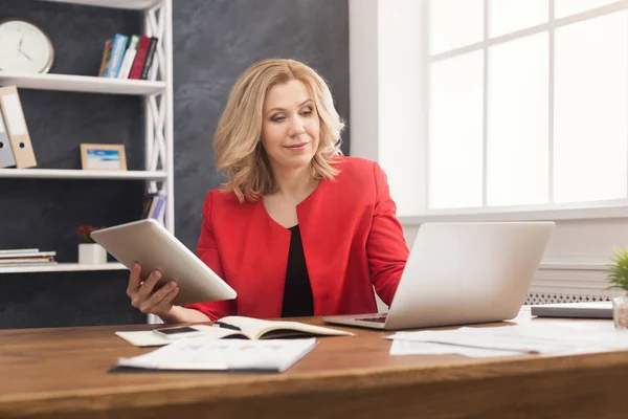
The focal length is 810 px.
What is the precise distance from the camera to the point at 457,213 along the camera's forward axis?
12.0 feet

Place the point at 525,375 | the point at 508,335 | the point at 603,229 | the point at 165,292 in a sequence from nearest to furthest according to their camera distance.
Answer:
the point at 525,375
the point at 508,335
the point at 165,292
the point at 603,229

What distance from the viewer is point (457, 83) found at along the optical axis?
150 inches

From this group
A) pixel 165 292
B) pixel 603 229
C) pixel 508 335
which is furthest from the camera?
pixel 603 229

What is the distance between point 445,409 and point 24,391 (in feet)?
1.60

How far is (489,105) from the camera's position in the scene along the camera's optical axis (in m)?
3.53

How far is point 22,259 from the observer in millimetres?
3277

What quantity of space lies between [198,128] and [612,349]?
2.97 m

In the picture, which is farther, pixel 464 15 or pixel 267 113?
pixel 464 15

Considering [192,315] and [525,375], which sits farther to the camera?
[192,315]

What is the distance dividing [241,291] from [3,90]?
5.65 ft

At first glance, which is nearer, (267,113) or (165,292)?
(165,292)

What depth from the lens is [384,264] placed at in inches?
84.0

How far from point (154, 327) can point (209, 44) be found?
8.46 feet

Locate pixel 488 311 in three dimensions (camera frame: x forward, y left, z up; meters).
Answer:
(1.56, -0.34, -0.20)

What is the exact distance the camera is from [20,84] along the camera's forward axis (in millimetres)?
3441

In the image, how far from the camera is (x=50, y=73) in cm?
356

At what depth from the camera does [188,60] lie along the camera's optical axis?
3.88 metres

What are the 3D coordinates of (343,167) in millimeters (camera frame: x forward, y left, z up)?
(2283, -84, 120)

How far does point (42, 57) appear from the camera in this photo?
349 cm

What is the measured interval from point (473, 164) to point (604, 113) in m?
0.76

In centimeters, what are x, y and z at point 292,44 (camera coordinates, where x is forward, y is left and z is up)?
(413, 11, 84)

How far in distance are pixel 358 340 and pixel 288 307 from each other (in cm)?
89
